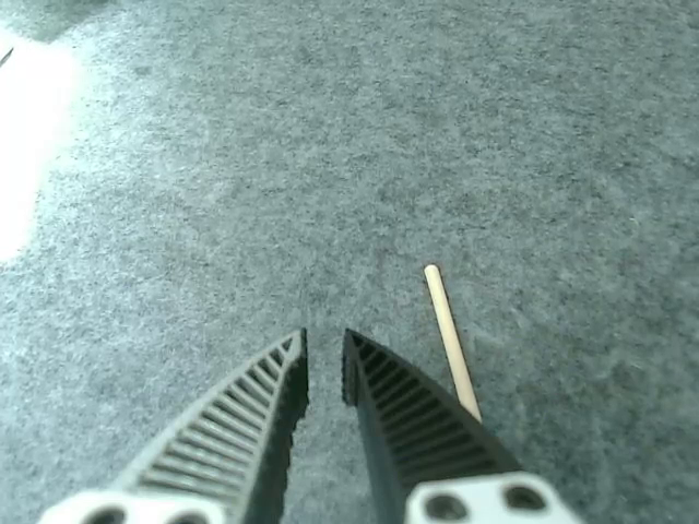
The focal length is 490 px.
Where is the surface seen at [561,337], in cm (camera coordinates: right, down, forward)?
(8.2, 2.8, 18.9)

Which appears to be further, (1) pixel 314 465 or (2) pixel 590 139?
(2) pixel 590 139

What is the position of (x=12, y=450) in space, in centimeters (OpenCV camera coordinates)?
(-12.1, 6.7, 17.7)

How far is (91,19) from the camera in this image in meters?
0.31

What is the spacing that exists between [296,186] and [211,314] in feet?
0.24

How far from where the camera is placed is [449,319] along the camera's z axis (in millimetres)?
194

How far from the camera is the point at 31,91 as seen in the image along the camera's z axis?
0.28 m

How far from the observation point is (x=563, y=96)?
25.8 centimetres

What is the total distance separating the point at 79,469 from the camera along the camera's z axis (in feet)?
0.57

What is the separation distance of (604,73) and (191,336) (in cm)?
24.8

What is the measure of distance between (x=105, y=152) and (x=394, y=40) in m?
0.17

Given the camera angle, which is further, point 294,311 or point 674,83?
point 674,83

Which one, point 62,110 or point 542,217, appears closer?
point 542,217

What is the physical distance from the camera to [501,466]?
3.21 inches

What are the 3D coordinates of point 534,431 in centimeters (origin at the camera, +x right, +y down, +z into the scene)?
(6.5, 5.9, 17.3)

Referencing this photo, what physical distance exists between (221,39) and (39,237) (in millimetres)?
154

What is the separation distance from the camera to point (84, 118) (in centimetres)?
26.5

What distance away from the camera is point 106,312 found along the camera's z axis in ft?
0.67

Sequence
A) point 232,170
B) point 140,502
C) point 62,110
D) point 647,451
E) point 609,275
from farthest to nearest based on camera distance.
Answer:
point 62,110 → point 232,170 → point 609,275 → point 647,451 → point 140,502

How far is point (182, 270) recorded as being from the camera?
0.21 metres

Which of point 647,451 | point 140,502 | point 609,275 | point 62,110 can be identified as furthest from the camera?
point 62,110

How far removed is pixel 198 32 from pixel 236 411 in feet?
0.89

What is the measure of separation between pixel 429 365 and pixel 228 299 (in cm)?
8.6
